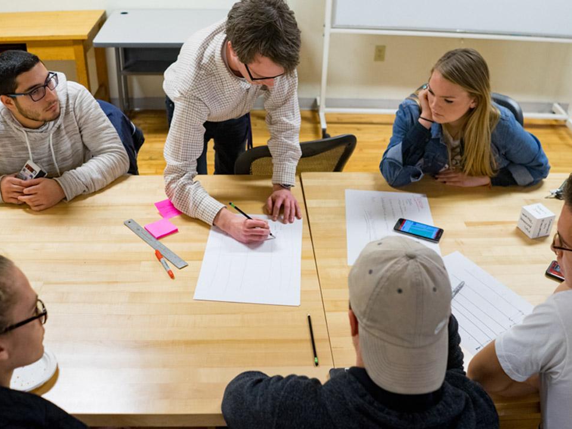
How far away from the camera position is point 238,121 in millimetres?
2243

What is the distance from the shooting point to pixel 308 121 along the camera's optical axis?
162 inches

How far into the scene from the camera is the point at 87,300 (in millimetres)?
1396

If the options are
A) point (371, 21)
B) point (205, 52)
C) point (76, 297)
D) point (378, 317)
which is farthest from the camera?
point (371, 21)

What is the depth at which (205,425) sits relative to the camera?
117cm

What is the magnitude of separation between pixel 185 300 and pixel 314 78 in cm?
306

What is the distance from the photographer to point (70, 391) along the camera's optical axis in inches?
46.1

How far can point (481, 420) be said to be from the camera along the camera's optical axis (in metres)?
1.07

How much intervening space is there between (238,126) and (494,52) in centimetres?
261

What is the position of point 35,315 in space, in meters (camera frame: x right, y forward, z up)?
(-0.49, 1.09, -0.20)

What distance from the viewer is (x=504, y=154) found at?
195cm

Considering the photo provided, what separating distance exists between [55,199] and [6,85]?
0.37m

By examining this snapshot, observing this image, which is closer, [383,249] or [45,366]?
[383,249]

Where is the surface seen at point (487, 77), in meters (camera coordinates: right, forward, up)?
(0.65, 1.84, 0.44)

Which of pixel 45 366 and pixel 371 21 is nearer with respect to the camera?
pixel 45 366

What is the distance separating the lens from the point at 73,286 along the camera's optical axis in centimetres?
144

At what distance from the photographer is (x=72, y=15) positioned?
3.70 metres

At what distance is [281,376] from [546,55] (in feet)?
12.5

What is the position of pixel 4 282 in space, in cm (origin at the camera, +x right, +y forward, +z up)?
(-51, 101, -12)

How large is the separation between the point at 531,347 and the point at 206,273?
2.61ft

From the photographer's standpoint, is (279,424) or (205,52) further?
(205,52)

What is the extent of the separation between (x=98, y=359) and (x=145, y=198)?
684mm

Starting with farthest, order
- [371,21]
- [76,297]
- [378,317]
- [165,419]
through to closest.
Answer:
[371,21] → [76,297] → [165,419] → [378,317]
